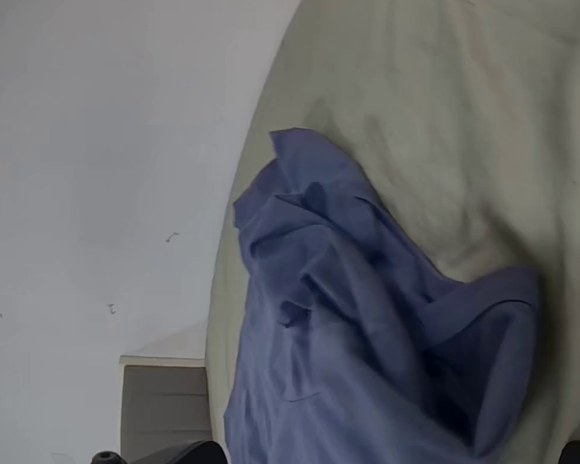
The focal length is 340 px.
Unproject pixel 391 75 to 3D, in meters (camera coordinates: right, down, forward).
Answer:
(0.067, -0.120, 0.229)

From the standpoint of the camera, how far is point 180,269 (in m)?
1.167

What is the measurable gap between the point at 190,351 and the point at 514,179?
145.7cm

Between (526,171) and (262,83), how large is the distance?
0.912 m

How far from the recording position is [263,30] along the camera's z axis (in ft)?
2.742

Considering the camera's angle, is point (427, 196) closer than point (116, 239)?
Yes

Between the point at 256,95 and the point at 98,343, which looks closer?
the point at 256,95

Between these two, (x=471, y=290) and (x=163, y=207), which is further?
(x=163, y=207)

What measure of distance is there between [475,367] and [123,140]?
1.041 metres

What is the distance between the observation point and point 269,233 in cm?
24.0

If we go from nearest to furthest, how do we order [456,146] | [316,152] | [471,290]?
[471,290], [456,146], [316,152]

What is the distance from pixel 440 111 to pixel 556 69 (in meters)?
0.072

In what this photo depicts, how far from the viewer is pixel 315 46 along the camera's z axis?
0.469m

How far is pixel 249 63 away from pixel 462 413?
37.95 inches

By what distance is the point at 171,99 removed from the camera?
35.08 inches

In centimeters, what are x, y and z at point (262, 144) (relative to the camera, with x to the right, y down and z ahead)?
(-6.0, -17.3, 66.4)

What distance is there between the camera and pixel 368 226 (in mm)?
193

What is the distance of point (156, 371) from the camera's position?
4.165 ft

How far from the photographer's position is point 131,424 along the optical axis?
3.376 feet

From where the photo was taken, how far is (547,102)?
10.2 centimetres

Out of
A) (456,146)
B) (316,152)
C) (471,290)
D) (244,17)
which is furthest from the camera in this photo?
(244,17)

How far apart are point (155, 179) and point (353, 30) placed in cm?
81.7

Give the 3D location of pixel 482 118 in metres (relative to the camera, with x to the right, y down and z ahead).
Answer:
(0.087, -0.058, 0.137)
